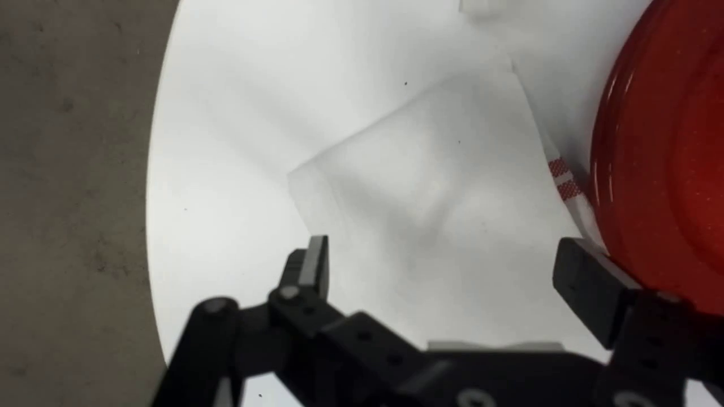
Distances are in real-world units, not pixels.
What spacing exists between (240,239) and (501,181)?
6.75 inches

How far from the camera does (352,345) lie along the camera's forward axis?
0.09 metres

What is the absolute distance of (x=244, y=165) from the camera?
0.27 metres

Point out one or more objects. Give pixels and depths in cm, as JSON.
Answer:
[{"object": "towel", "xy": [425, 191], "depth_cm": 24.9}, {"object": "round desk", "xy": [227, 169], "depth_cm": 26.7}]

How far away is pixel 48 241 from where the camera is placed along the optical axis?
3.803ft

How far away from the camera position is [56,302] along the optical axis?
1.21 m

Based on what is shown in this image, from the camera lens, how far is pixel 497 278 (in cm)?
24.9

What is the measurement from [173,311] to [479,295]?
21.4 cm

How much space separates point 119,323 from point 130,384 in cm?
20.1

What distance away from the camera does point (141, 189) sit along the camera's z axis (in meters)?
1.08

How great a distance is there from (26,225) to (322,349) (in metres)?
1.41

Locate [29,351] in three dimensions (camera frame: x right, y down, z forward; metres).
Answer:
(-1.010, 0.452, 1.263)

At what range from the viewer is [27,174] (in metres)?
1.12

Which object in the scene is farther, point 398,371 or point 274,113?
point 274,113

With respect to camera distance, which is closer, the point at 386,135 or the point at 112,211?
the point at 386,135

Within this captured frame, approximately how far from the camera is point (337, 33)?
0.24 m

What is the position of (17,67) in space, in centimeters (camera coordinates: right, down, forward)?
(-87.3, -34.5, 105.4)

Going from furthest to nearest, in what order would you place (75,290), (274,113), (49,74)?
(75,290) → (49,74) → (274,113)
